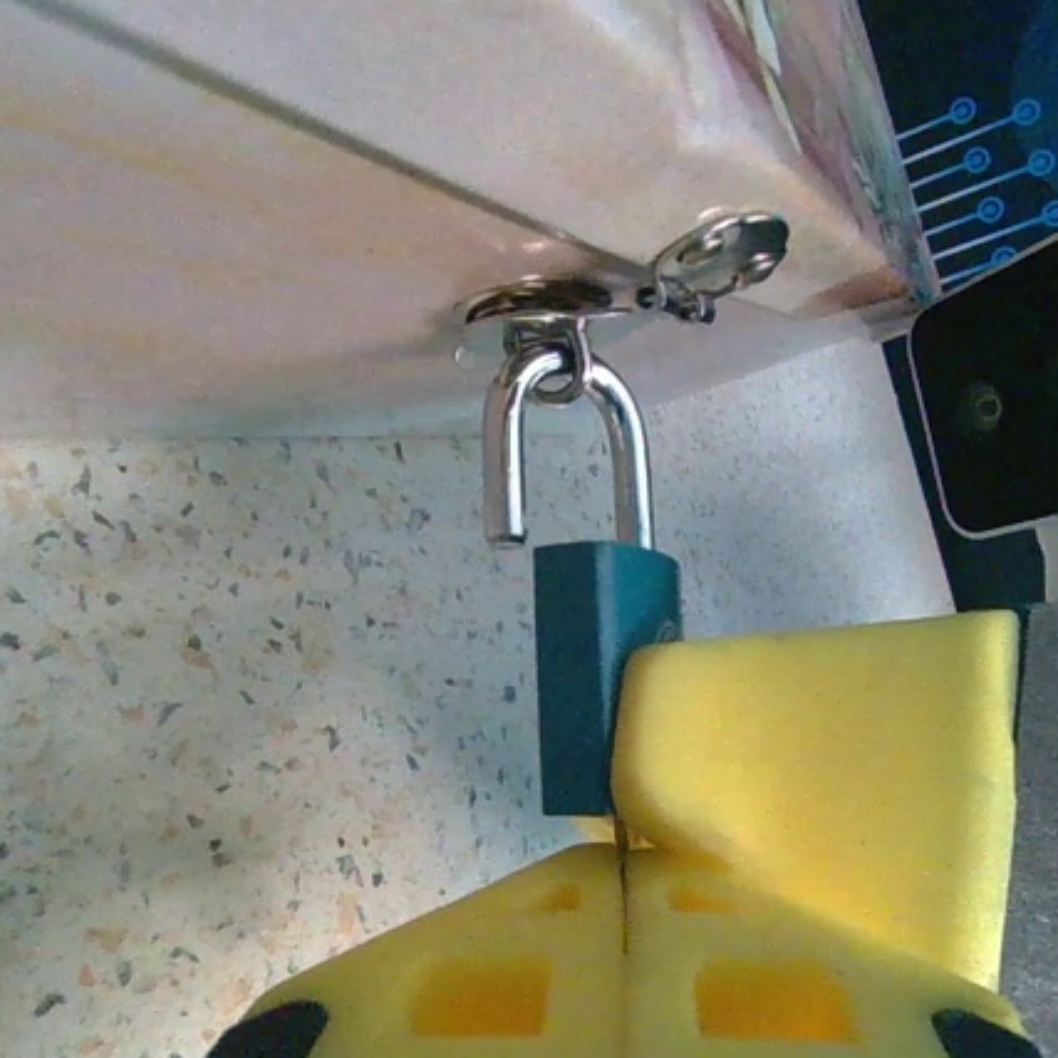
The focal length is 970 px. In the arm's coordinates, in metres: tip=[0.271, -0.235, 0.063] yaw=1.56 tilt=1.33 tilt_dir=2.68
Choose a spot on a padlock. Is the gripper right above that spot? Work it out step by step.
Padlock: at (605, 593)
Spot straight below the gripper: (627, 903)
Gap right in the picture ≈ -0.017 m
Gap up in the picture ≈ 0.024 m
Picture right, in the arm's axes = (cos(yaw), sin(yaw)) = (cos(1.56), sin(1.56)) = (0.011, 1.000)
Picture up, in the arm's axes = (-sin(yaw), cos(yaw)) = (-1.000, 0.011)
Move = gap right · picture right + gap up · picture up = -0.017 · (0.011, 1.000) + 0.024 · (-1.000, 0.011) = (-0.024, -0.017) m
Goal = tip + move = (0.271, -0.235) + (-0.024, -0.017) = (0.247, -0.252) m
Distance to move = √((-0.024)² + (-0.017)²) = 0.029 m
Lined up (within 0.02 m)? 0.029 ≥ 0.02, so no
